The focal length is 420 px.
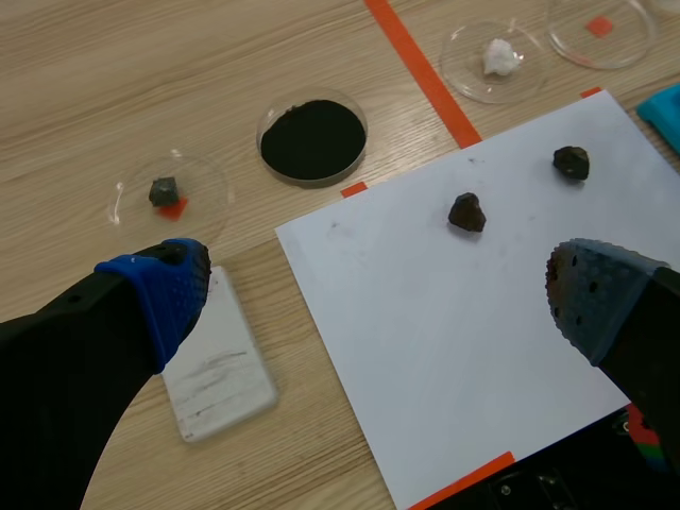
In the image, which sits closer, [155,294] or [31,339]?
[31,339]

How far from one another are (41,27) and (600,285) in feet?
1.68

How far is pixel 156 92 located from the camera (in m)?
0.36

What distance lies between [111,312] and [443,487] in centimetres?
23.7

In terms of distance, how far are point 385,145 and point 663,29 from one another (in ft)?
0.91

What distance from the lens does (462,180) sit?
32.2cm

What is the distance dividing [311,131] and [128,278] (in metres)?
0.28

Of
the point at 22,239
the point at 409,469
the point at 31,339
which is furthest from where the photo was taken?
the point at 22,239

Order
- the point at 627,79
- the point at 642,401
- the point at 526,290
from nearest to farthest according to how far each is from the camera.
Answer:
the point at 642,401
the point at 526,290
the point at 627,79

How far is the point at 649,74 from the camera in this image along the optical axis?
35.2cm

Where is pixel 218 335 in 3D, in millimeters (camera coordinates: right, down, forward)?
(-82, 47, 273)

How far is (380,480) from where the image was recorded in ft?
0.83

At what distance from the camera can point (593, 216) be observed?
0.31 meters

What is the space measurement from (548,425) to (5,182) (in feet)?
1.45

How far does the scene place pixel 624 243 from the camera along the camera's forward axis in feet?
0.98

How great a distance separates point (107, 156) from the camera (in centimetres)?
34.0

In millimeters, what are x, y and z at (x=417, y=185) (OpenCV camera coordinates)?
(56, -59, 322)

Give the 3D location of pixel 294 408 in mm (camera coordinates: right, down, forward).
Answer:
(-31, 94, 268)

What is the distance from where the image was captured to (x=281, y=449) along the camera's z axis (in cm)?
26.0

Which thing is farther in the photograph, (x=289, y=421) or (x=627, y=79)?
(x=627, y=79)

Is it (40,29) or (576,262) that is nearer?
(576,262)

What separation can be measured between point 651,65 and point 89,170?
48.1 centimetres

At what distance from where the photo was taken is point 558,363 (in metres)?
0.27
